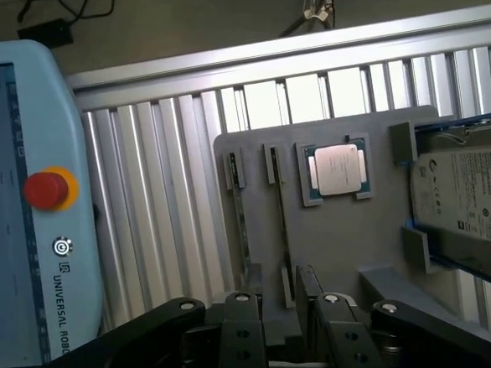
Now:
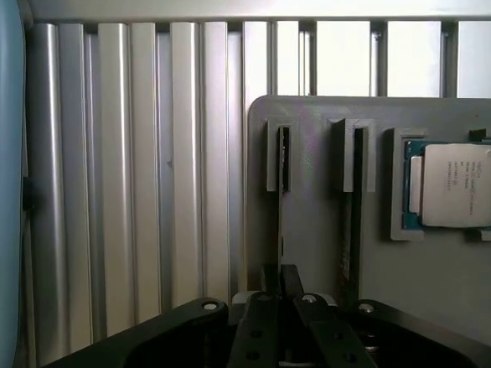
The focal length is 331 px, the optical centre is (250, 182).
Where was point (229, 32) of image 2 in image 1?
[194, 100]
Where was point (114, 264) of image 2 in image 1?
[148, 248]
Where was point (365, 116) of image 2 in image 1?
[279, 137]
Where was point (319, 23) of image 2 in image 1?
[245, 86]
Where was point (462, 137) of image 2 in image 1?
[338, 140]
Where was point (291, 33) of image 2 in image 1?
[229, 95]
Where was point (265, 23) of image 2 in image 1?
[214, 92]
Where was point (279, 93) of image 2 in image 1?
[228, 132]
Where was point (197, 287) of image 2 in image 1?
[199, 254]
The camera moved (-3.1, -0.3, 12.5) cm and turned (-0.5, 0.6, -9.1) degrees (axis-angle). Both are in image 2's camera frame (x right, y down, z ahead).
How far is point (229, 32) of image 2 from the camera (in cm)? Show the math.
Match in image 1: (194, 100)
Lens distortion: small
Corrected for the turn = (194, 100) rotated by (0.5, -0.6, 9.1) degrees = (204, 89)
Parallax in y = 89 - 32 = 57 px
Pixels from centre = 89 - 182 = -93 px
Depth = (focal length * move down - pixels from centre * move ahead) / parallax = (331 * (-0.3) - (-93) * 12.5) / 57 = (-99.3 - (-1162.5)) / 57 = 1063.2 / 57 = 18.7 cm
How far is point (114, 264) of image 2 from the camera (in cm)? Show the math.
Match in image 1: (148, 248)
Lens distortion: small
Corrected for the turn = (148, 248) rotated by (0.5, -0.6, 9.1) degrees = (135, 228)
Parallax in y = 228 - 264 = -36 px
Pixels from centre = 228 - 182 = 46 px
Depth = (focal length * move down - pixels from centre * move ahead) / parallax = (331 * (-0.3) - 46 * 12.5) / (-36) = (-99.3 - 575) / (-36) = -674.3 / (-36) = 18.7 cm
